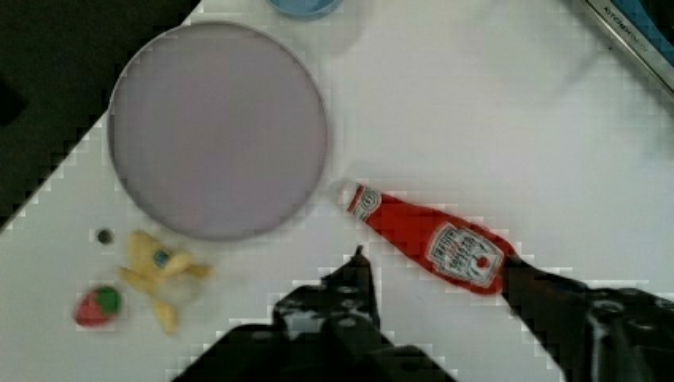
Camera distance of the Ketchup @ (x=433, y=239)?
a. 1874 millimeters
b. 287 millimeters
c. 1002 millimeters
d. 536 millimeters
d. 536 millimeters
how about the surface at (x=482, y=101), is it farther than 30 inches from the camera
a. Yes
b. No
b. No
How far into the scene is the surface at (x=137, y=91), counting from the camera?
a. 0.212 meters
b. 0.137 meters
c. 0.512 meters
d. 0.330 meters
c. 0.512 meters
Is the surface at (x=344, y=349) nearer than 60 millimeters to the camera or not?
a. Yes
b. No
b. No
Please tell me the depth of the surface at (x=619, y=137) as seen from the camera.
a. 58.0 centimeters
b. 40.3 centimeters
a. 58.0 centimeters
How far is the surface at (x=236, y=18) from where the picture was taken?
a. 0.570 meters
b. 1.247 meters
a. 0.570 meters
